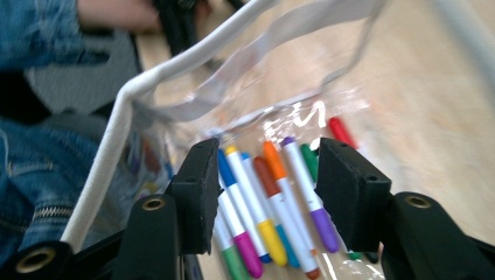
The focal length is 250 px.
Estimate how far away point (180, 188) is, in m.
0.072
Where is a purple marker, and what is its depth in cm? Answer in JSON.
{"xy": [323, 224], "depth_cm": 27.1}
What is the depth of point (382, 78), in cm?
33.9
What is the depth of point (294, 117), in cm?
32.0
